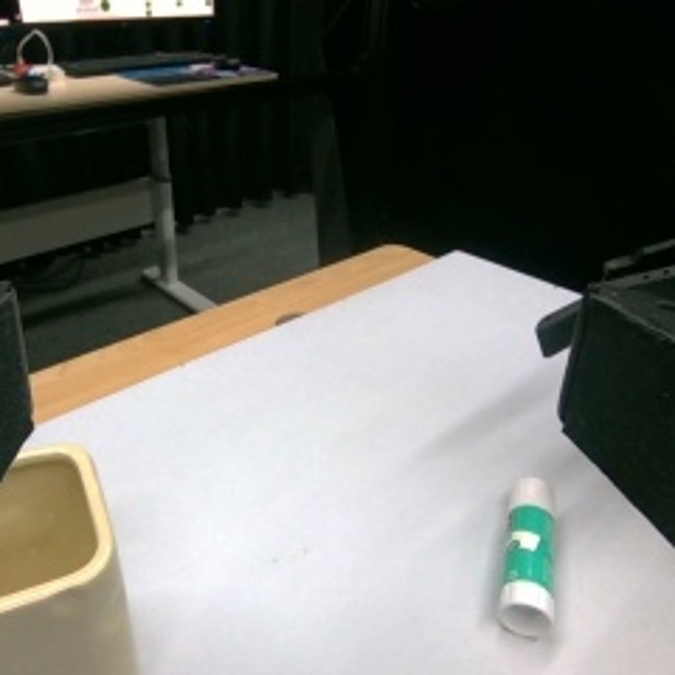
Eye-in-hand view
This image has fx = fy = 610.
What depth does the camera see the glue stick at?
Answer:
306 mm
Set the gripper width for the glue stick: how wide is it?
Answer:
23 mm
